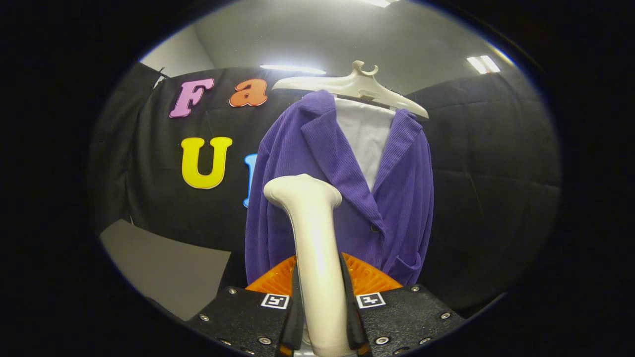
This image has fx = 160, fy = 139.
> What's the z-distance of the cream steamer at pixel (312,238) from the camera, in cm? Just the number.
12.5
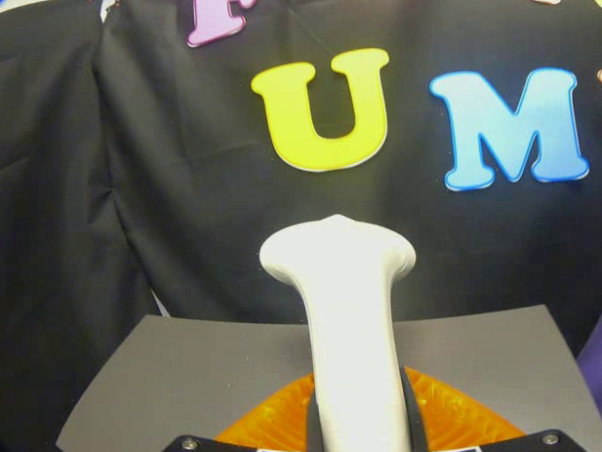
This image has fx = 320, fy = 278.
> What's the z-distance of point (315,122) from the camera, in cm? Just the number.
70.4
